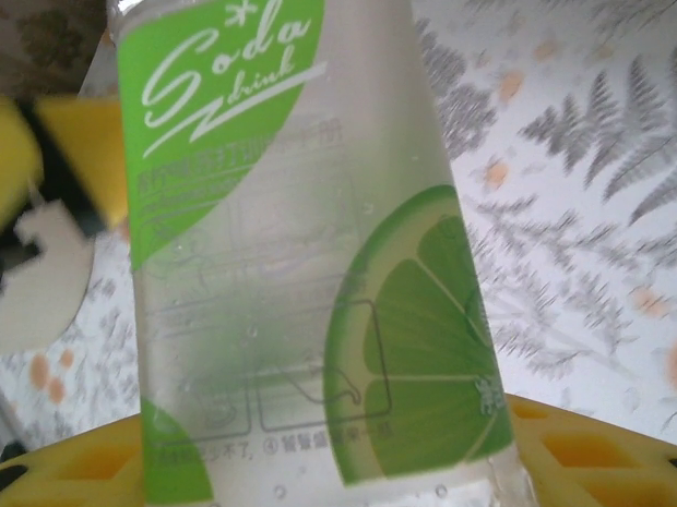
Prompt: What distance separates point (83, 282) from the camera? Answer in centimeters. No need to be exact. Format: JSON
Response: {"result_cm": 45}

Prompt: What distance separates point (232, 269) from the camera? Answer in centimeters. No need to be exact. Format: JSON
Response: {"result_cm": 6}

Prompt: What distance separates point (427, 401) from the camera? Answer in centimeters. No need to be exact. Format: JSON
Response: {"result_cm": 6}

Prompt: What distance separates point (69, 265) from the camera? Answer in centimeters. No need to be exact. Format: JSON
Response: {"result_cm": 42}

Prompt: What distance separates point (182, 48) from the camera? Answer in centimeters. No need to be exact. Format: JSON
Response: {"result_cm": 7}

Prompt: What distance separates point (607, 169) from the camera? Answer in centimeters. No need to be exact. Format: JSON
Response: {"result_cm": 24}

